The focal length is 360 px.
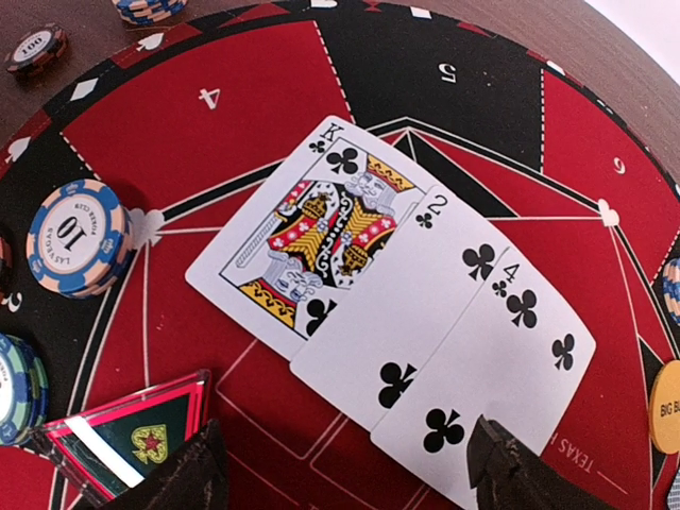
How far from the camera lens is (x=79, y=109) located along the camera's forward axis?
124 mm

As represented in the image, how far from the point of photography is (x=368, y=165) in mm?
130

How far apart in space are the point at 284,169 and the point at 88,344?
0.304 feet

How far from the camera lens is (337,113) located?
141 mm

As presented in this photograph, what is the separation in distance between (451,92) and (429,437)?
0.147 metres

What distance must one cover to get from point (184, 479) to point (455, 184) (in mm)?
134

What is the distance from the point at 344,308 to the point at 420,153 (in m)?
0.071

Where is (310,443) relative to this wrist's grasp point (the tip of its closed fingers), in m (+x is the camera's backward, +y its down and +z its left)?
(-0.006, 0.003, 0.012)

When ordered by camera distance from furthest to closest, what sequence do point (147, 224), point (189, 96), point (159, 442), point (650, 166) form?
point (650, 166) > point (189, 96) > point (147, 224) > point (159, 442)

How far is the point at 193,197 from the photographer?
119mm

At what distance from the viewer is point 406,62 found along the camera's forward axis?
159mm

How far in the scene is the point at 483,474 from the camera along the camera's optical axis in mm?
82

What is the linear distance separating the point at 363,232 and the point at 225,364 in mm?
62

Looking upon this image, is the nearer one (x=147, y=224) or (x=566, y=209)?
(x=147, y=224)

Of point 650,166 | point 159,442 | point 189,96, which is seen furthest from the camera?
point 650,166

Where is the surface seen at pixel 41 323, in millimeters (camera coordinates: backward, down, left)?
(-94, 25, 107)

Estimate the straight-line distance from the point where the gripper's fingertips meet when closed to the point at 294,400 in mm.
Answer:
22

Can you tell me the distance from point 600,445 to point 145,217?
20.1 centimetres

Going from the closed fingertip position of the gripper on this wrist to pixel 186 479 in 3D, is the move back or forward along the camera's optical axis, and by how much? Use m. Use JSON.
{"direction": "back", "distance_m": 0.027}

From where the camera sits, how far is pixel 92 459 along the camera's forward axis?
8.1cm

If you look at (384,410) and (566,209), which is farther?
(566,209)

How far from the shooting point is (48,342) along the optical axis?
93 millimetres

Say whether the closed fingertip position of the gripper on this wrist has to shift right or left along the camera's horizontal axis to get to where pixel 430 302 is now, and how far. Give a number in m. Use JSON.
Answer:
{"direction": "right", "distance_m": 0.027}

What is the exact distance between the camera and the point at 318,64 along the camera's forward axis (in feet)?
0.489

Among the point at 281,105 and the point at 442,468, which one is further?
the point at 281,105

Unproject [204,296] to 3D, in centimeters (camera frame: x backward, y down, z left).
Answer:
(-10.9, 1.4, 4.5)

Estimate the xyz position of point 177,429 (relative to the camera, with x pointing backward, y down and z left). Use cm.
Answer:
(-9.0, 5.2, 4.9)
